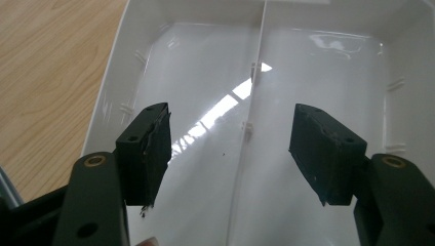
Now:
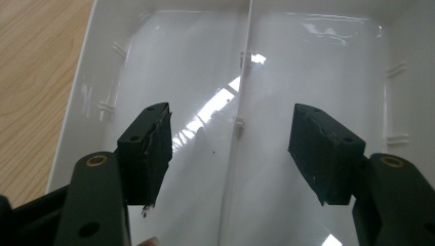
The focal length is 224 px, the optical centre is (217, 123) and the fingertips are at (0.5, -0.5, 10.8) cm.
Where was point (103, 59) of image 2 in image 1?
[126, 65]
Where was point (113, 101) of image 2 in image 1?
[132, 104]
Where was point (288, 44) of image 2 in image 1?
[296, 57]
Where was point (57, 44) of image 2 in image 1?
[83, 50]
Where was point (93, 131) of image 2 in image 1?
[115, 132]
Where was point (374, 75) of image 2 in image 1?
[375, 88]
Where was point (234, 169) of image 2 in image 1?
[242, 171]
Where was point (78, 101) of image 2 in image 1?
[103, 103]
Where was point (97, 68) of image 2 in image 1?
[121, 73]
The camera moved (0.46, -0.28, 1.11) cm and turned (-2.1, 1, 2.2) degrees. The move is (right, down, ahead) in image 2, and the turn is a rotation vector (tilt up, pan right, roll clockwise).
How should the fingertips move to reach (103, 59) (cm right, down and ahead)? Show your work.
Match in image 1: (126, 65)
Lens distortion: small
Corrected for the turn = (126, 65) rotated by (2.1, -1, -2.2) degrees = (118, 59)
Parallax in x = 118 - 103 = 15 px
Pixels from centre = 118 - 217 = -99 px
Depth = (focal length * move right - pixels from centre * move ahead) / parallax = (224 * 0.46 - (-99) * 1.11) / 15 = (103.04 - (-109.89)) / 15 = 212.93 / 15 = 14.2 cm
Right of the camera = (x - centre x) * depth / focal length = (103 - 217) * 14.2 / 224 = -7.2 cm
Down from the camera = (y - centre y) * depth / focal length = (59 - 123) * 14.2 / 224 = -4.1 cm
Offset = (right, down, depth) - fingertips = (-7.2, -4.1, 14.2) - (0.5, -0.5, 10.8) = (-7.7, -3.6, 3.4) cm
Between the fingers? no
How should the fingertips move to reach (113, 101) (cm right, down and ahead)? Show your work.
Match in image 1: (132, 104)
Lens distortion: small
Corrected for the turn = (132, 104) rotated by (2.1, -1, -2.2) degrees = (126, 99)
Parallax in x = 126 - 113 = 13 px
Pixels from centre = 126 - 217 = -91 px
Depth = (focal length * move right - pixels from centre * move ahead) / parallax = (224 * 0.46 - (-91) * 1.11) / 13 = (103.04 - (-101.01)) / 13 = 204.05 / 13 = 15.7 cm
Right of the camera = (x - centre x) * depth / focal length = (113 - 217) * 15.7 / 224 = -7.3 cm
Down from the camera = (y - centre y) * depth / focal length = (101 - 123) * 15.7 / 224 = -1.5 cm
Offset = (right, down, depth) - fingertips = (-7.3, -1.5, 15.7) - (0.5, -0.5, 10.8) = (-7.8, -1.0, 4.9) cm
Between the fingers? no
